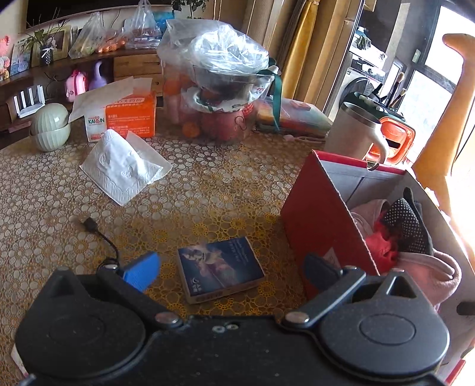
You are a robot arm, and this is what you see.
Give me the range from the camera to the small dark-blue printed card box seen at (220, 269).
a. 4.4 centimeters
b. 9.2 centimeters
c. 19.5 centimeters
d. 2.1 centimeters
c.
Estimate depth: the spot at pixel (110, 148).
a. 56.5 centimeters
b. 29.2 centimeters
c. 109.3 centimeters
b.
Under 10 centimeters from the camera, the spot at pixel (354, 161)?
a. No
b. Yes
a.
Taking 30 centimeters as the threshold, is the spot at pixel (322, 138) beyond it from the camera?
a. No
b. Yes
b.
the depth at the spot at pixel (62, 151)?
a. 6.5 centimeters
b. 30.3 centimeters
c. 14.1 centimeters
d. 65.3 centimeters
b.
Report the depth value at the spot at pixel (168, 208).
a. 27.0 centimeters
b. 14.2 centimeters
a.
